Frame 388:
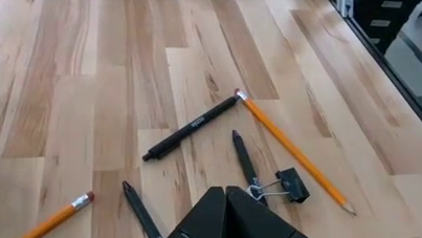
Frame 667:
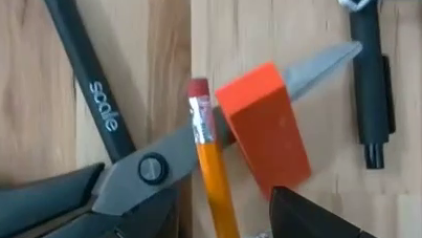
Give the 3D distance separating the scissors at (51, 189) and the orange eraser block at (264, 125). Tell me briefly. It comes to 0.075 m.
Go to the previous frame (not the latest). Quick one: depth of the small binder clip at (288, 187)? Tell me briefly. It's about 0.321 m away.
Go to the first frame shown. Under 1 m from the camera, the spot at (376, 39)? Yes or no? Yes.
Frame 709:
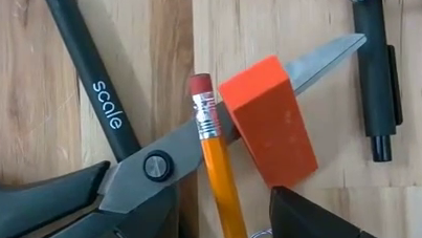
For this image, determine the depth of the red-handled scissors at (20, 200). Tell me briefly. I'd estimate 0.114 m.
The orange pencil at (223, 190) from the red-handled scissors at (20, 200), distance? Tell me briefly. Roughly 0.071 m.
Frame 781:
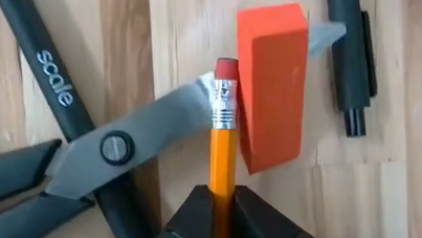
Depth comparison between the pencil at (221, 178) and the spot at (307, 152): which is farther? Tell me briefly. The spot at (307, 152) is the more distant one.
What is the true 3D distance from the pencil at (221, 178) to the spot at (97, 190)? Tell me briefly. Around 0.041 m, point to point.
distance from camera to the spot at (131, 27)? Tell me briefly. Looks like 0.117 m.
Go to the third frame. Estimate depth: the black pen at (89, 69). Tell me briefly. The depth is 0.122 m.
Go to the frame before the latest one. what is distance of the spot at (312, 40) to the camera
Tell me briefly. It's about 0.132 m away.
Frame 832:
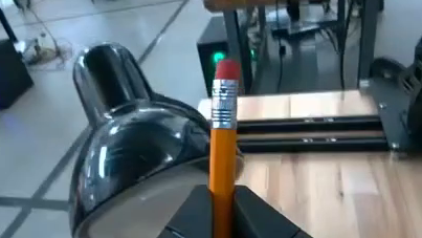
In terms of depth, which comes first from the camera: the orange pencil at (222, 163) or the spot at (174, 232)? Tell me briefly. The spot at (174, 232) is closest.
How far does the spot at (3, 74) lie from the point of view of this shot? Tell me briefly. Somewhere near 3.156 m.
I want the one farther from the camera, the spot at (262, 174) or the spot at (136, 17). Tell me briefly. the spot at (136, 17)
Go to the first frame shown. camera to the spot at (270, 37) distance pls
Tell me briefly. The camera is 0.521 m from the spot at (270, 37).
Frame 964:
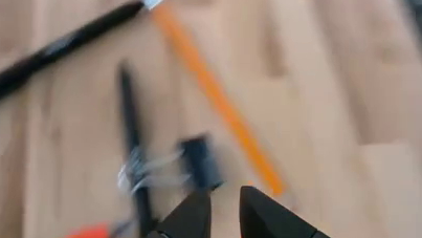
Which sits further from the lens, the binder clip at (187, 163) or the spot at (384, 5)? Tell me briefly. The spot at (384, 5) lies farther out.
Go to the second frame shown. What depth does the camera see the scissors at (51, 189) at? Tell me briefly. Around 0.114 m.
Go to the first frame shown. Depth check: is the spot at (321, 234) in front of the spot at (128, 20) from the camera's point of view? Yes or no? Yes.
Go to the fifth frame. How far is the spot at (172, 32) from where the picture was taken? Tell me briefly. The spot at (172, 32) sits about 3.900 m away.
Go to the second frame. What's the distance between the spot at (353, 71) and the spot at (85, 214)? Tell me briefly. Roughly 0.112 m in a straight line.
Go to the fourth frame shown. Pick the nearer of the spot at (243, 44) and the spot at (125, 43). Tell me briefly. Pretty sure it's the spot at (243, 44).
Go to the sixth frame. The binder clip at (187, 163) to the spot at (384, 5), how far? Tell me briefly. About 0.245 m, straight-line.
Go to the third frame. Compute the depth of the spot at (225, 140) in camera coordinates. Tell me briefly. It's 0.110 m away.
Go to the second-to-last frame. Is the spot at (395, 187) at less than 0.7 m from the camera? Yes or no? Yes.
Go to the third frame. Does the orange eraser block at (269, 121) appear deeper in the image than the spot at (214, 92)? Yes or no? No.
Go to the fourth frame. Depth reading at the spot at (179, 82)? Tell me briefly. Roughly 0.118 m.
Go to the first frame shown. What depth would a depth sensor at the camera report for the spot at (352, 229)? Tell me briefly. Roughly 0.314 m.
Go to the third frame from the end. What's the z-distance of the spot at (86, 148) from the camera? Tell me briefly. Estimated at 0.102 m.
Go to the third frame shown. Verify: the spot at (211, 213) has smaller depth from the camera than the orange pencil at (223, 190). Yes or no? No.
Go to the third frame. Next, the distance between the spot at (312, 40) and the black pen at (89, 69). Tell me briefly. 0.084 m
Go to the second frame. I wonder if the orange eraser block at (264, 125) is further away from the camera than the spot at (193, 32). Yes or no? No.
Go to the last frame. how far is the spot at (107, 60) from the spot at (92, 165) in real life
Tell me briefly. Just about 0.073 m.
